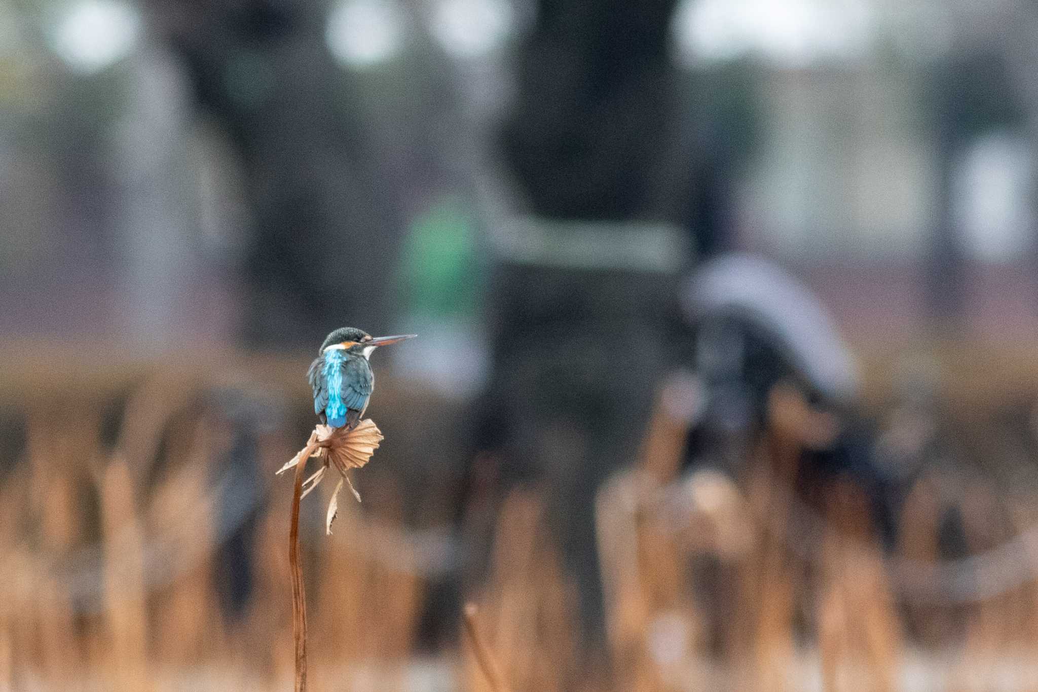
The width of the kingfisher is 6 cm.
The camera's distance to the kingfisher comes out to 150 cm.
